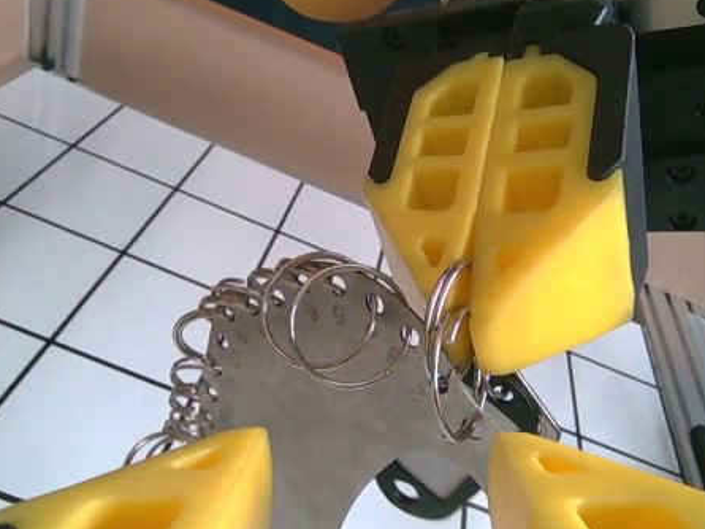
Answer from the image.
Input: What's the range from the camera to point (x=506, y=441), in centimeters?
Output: 8.7 cm
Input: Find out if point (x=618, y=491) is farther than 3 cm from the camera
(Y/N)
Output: Y
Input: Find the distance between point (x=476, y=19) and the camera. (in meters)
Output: 0.151 m
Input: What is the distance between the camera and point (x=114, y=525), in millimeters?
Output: 75 mm
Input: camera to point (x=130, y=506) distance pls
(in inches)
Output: 2.9 in
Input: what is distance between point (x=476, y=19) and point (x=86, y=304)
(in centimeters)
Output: 38.1 cm
